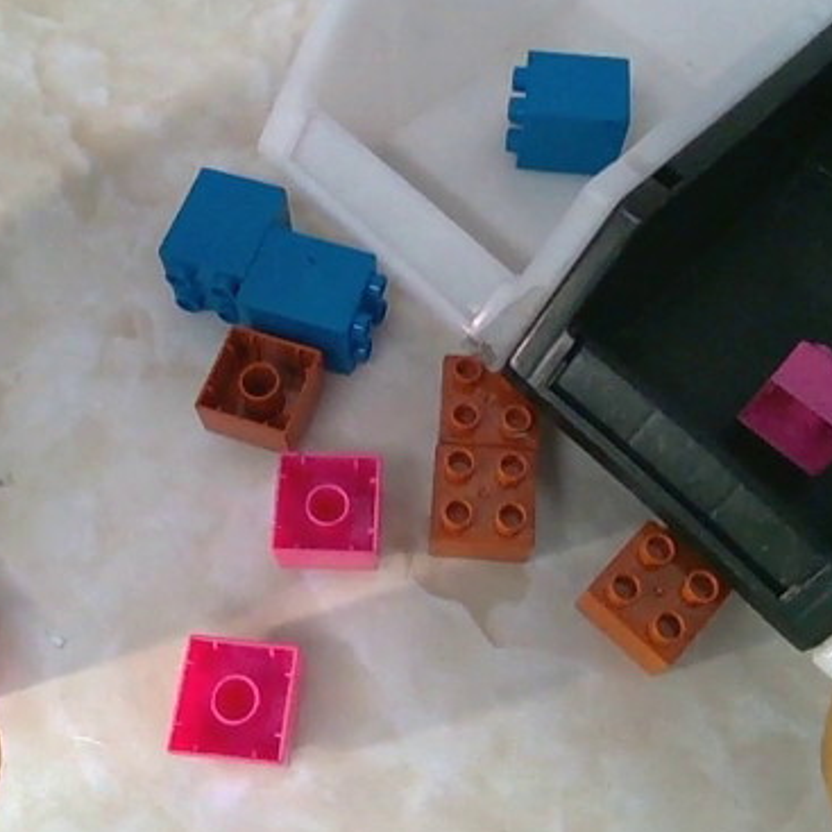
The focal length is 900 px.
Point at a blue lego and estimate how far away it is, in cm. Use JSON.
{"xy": [567, 107], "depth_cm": 32.4}
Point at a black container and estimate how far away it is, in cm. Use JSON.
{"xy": [658, 429], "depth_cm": 26.0}
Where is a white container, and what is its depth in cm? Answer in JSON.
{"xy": [366, 69], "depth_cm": 31.8}
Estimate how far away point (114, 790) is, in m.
0.254
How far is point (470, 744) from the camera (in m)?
0.261
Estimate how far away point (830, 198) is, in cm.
34.5
